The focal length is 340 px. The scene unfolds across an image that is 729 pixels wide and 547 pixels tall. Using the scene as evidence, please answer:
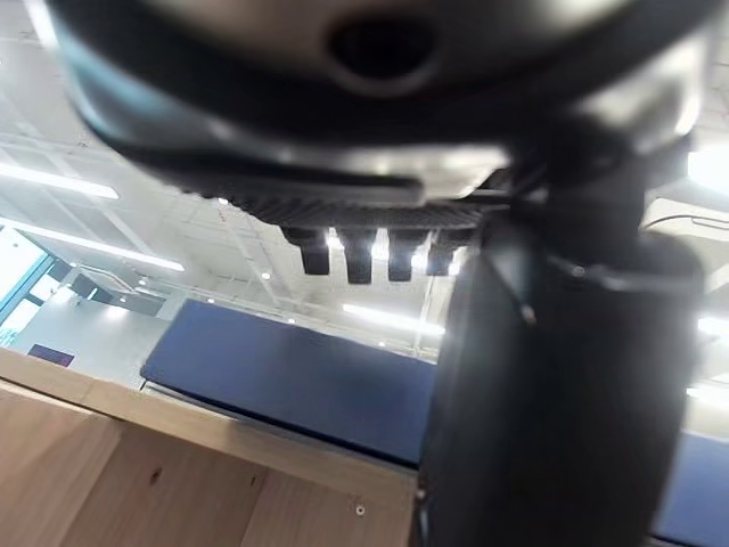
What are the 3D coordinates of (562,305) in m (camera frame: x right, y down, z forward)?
(0.022, 0.002, 0.042)

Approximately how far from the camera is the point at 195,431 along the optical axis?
0.462ft

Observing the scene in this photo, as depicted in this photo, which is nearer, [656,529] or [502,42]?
[502,42]

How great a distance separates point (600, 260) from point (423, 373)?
0.118 meters

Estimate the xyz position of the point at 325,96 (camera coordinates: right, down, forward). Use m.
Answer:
(-0.007, -0.026, 0.045)

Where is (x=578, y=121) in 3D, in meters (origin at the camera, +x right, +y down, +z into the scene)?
(0.025, -0.022, 0.043)

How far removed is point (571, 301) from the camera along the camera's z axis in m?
0.041

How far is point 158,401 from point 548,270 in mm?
169

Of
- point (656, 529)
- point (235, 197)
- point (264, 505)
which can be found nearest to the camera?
point (235, 197)

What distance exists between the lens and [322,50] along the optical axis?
1.63 inches

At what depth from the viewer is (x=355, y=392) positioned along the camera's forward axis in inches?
5.92

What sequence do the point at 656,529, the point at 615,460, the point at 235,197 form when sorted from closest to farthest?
the point at 615,460, the point at 235,197, the point at 656,529

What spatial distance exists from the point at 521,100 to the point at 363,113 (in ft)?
0.066

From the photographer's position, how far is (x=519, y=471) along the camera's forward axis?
4.4cm

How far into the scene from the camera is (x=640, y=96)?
3.9 centimetres

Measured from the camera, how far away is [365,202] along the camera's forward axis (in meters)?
0.062

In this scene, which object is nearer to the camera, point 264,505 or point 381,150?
point 381,150

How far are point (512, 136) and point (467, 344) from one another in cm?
2.9

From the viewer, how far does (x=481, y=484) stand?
0.154 ft

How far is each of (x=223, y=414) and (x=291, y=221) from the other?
0.378ft

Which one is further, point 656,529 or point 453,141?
point 656,529

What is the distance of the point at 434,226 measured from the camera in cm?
7.7
